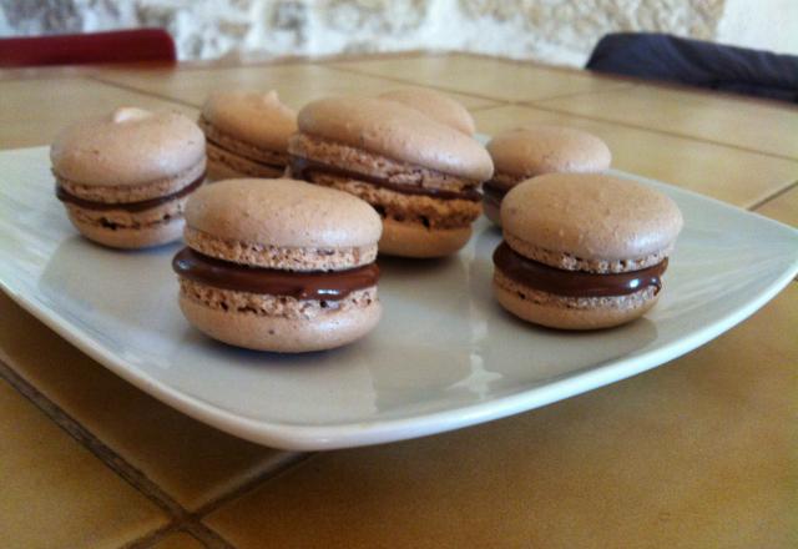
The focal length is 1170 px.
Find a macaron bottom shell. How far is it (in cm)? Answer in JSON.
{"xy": [282, 326], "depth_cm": 26.0}
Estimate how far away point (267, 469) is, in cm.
24.3
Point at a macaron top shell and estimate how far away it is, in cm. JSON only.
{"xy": [397, 135], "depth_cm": 30.9}
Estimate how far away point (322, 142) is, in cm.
31.7
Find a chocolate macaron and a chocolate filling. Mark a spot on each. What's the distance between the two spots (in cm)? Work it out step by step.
Chocolate macaron: at (279, 265), depth ≈ 26.4 cm
Chocolate filling: at (272, 278), depth ≈ 26.3 cm
Gap in the image plane ≈ 0.3 cm
Depth gap = 26.4 - 26.3 = 0.1 cm
Straight-line distance = √(gap in the image plane² + depth gap²) = √(0.3² + 0.1²) = 0.3 cm
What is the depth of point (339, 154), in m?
0.31
